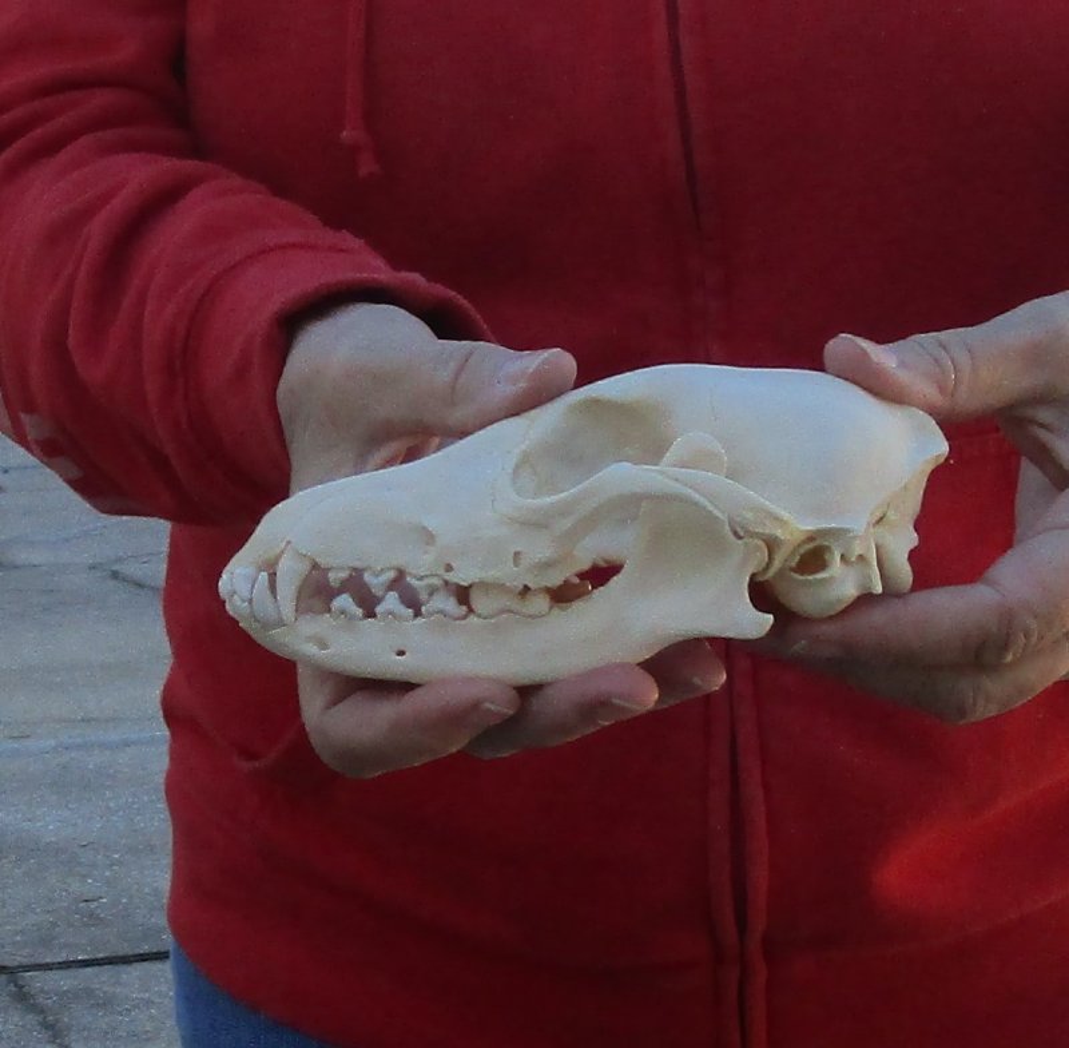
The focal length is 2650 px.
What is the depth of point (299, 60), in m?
0.706
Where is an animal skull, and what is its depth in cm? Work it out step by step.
Location: (593, 509)
Endpoints: (230, 606), (941, 456)
Apparent size = sqrt((941 - 230)^2 + (606 - 456)^2) = 727 px
True size ≈ 17.2 cm
Distance = focal length * true size / apparent size = 2650 * 17.2 / 727 = 62.7 cm
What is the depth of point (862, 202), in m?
0.692
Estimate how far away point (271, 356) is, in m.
0.626
